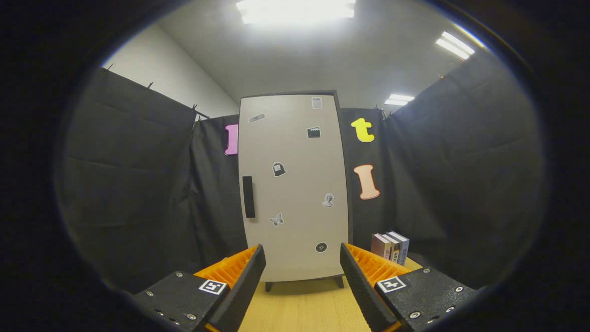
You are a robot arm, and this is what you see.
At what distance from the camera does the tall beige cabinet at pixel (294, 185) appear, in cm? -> About 47 centimeters.
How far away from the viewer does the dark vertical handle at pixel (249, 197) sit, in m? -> About 0.45 meters.
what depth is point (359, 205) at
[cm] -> About 114 centimeters.
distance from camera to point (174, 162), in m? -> About 1.00 meters.
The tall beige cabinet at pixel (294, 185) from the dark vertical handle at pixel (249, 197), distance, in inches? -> About 5 inches.
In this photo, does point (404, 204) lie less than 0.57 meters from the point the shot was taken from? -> No.
